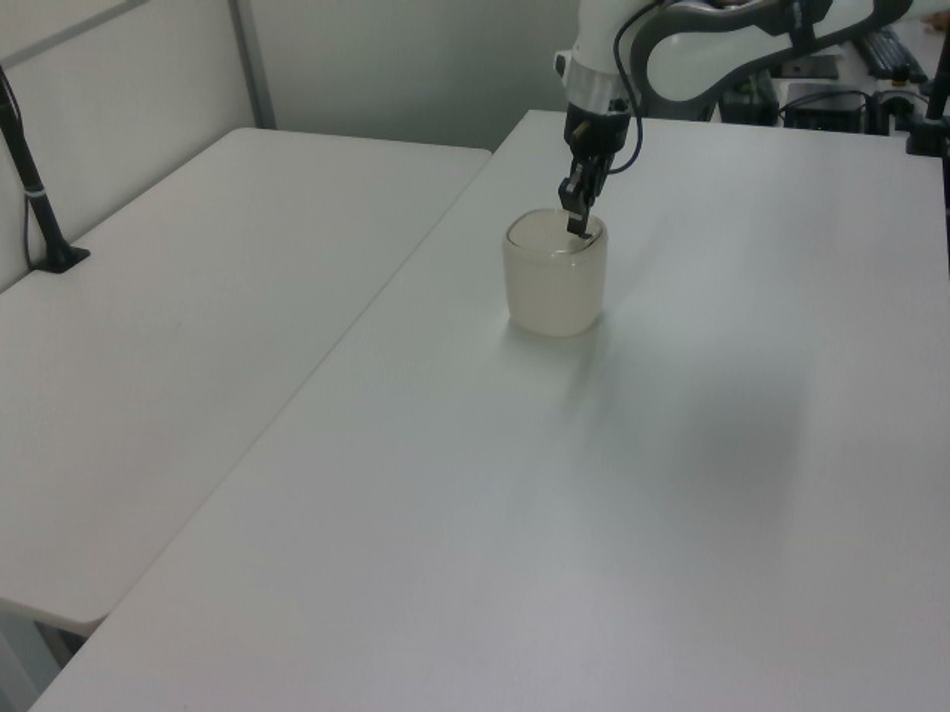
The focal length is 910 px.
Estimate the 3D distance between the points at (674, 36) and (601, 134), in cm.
18.9
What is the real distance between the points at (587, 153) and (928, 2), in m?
0.375
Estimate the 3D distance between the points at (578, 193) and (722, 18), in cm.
27.2
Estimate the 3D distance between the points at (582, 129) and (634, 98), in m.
0.067
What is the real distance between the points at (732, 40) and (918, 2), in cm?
16.3
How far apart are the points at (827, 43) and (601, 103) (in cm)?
25.0
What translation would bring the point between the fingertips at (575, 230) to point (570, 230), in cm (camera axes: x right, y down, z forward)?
-0.7, 0.2, -1.1
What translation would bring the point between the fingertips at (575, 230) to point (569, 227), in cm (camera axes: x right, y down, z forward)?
-0.9, -0.2, -1.5
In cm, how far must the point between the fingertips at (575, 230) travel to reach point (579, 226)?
1.9
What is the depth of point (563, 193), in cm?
107.4
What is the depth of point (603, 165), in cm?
110.4
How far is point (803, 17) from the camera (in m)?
0.828
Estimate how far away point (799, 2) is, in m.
0.824
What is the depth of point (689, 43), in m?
0.857
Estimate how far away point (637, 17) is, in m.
0.945
